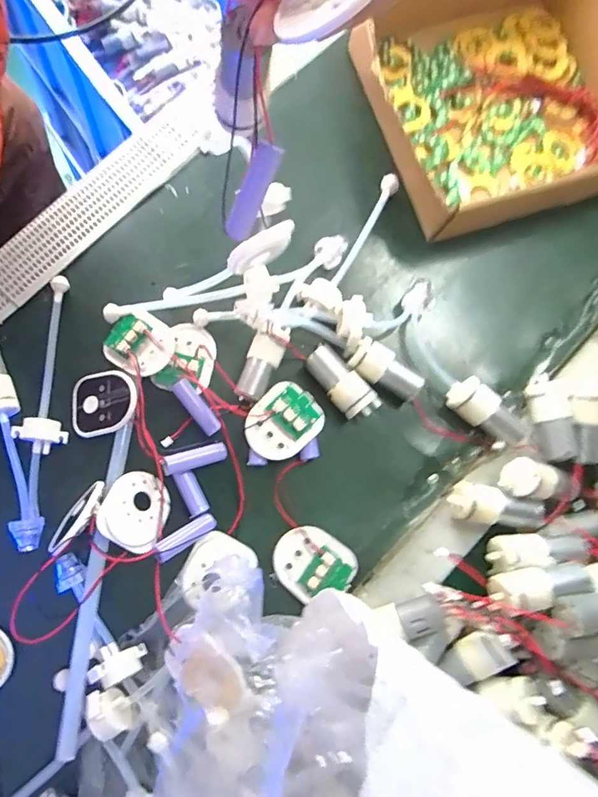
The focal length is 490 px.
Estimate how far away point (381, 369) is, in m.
0.387
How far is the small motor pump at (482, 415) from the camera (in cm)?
39.6
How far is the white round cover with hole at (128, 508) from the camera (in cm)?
37.1
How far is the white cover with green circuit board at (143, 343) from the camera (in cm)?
40.8
